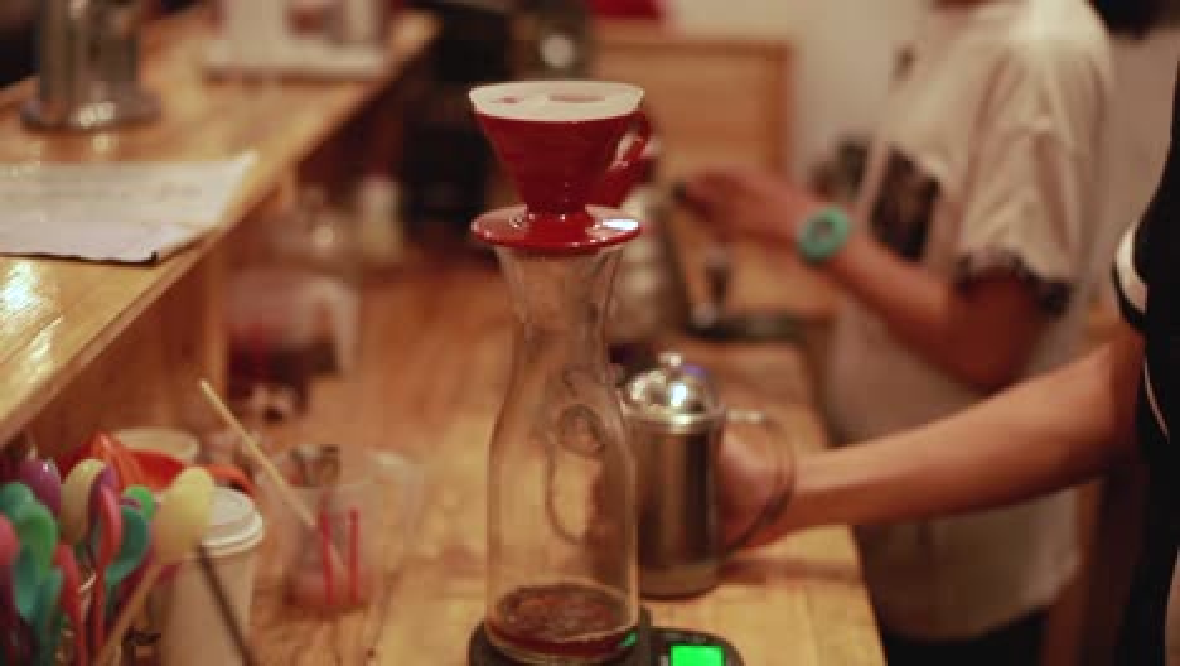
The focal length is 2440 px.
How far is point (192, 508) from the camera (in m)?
1.41
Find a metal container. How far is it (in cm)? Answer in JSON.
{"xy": [689, 475], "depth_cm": 171.9}
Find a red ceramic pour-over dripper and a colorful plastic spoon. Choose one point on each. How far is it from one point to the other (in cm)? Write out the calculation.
Red ceramic pour-over dripper: pixel (561, 160), depth ~ 147.6 cm
Colorful plastic spoon: pixel (104, 556), depth ~ 138.3 cm
Difference across the image ~ 34.6 cm
Depth difference = 147.6 - 138.3 = 9.3 cm
Straight-line distance = sqrt(difference across the image**2 + depth difference**2) = sqrt(34.6**2 + 9.3**2) = 35.8 cm
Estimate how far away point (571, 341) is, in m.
1.58
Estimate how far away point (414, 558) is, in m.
1.81
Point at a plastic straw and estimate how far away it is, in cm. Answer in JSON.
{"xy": [260, 457], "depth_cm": 164.0}
